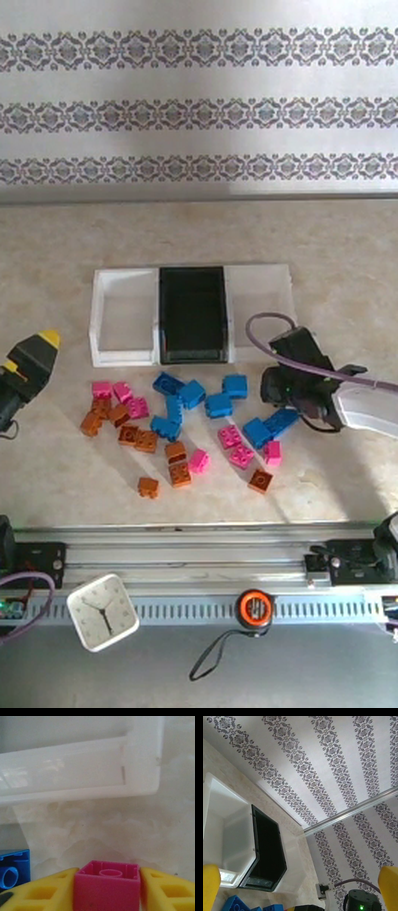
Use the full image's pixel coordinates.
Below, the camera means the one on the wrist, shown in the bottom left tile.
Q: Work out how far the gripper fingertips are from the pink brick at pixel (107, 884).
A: 19 millimetres away.
